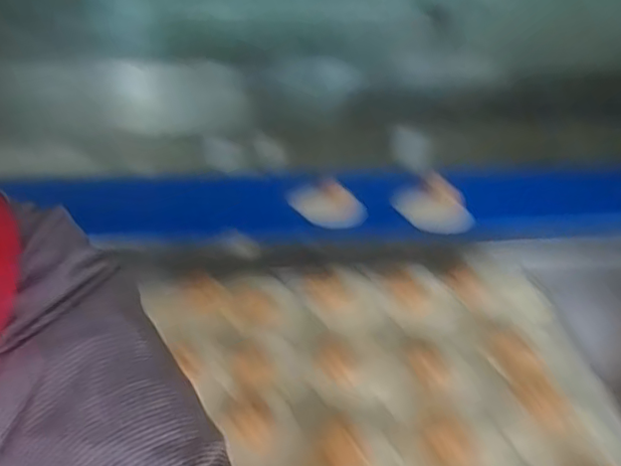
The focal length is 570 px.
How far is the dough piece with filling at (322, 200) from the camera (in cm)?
99.7
